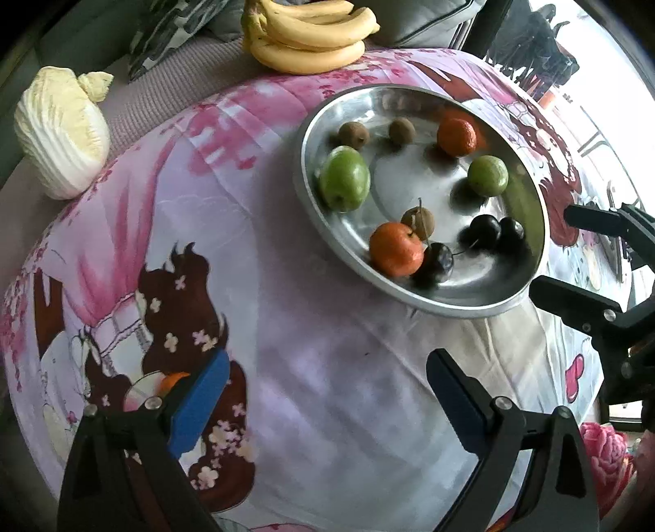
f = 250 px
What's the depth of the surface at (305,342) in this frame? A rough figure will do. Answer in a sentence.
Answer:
From where the picture was taken, the surface at (305,342) is about 164 mm away.
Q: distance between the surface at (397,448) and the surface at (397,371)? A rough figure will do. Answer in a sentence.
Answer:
The distance of the surface at (397,448) from the surface at (397,371) is about 61 mm.
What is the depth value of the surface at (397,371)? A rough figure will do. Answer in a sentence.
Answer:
The z-distance from the camera to the surface at (397,371) is 161 mm.
